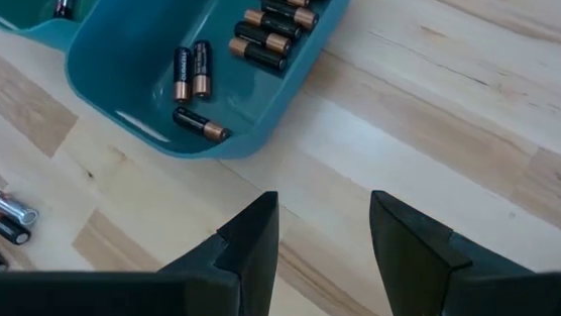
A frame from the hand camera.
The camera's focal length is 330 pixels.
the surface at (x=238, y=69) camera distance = 10.8 inches.
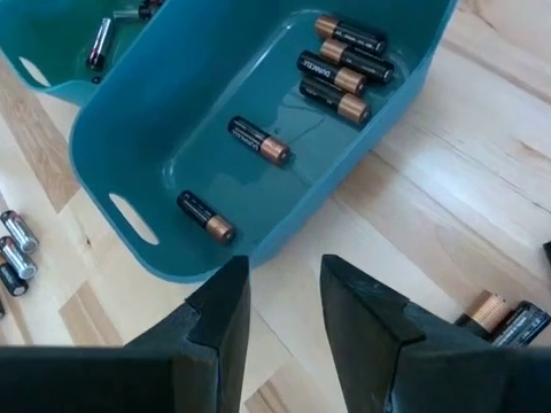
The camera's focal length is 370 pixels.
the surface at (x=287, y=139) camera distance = 10.0 inches.
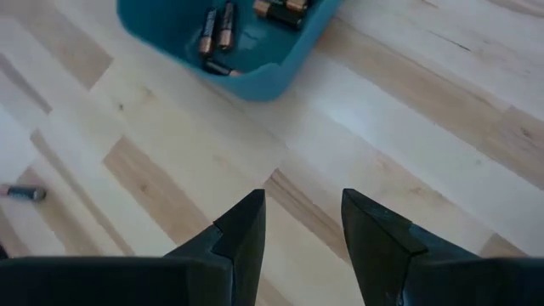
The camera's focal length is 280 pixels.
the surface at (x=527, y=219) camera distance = 7.6 inches.
